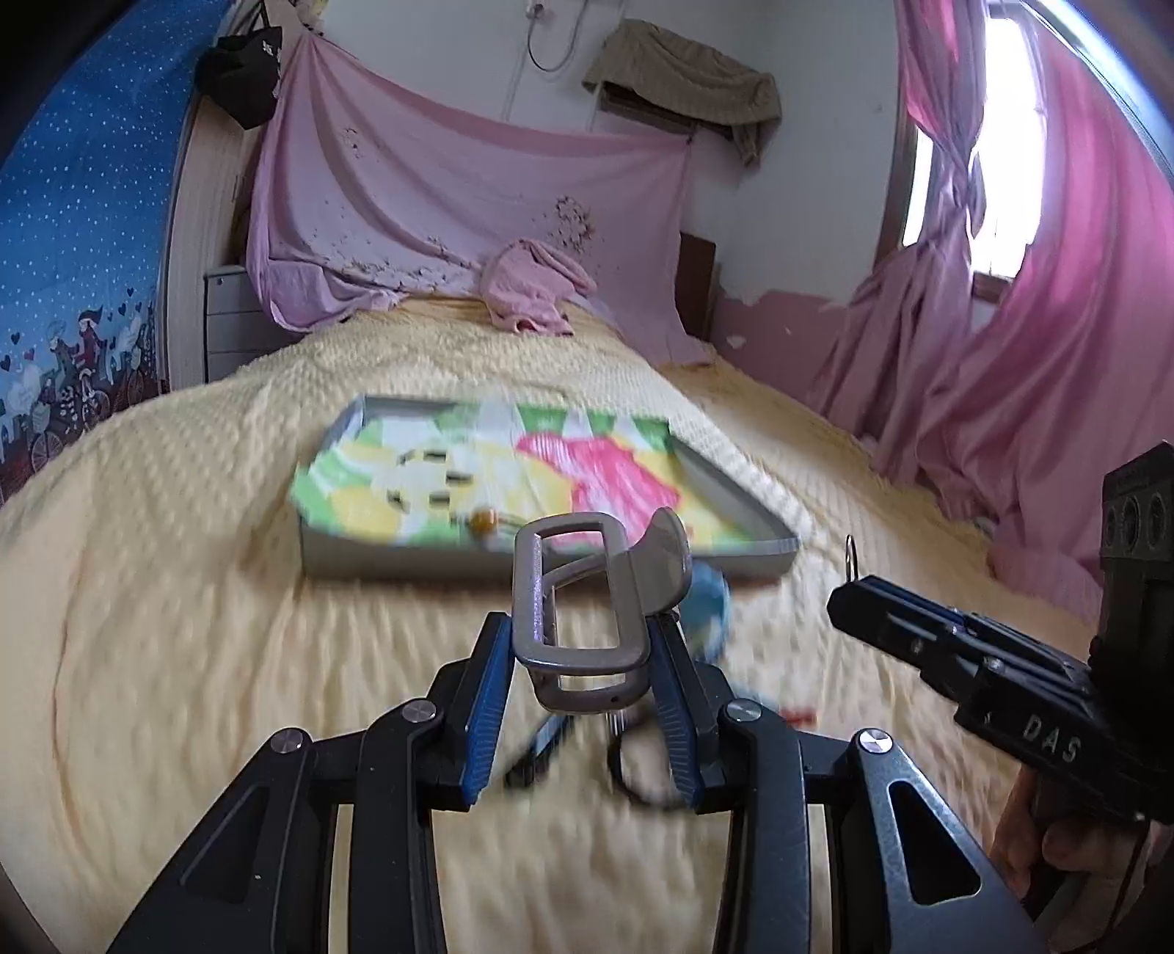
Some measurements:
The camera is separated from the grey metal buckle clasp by 5 in.
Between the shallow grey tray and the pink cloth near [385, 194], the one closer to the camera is the shallow grey tray.
